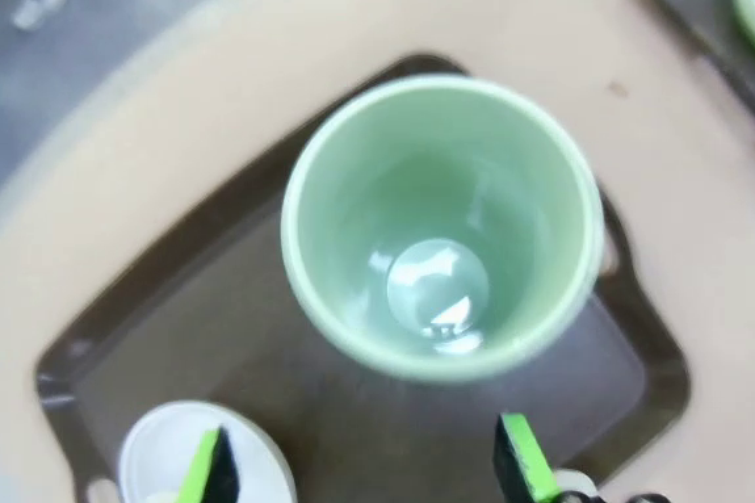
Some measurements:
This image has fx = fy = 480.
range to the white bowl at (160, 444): 25.6 cm.
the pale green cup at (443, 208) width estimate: 9.1 cm.
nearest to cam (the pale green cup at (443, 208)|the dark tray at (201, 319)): The pale green cup.
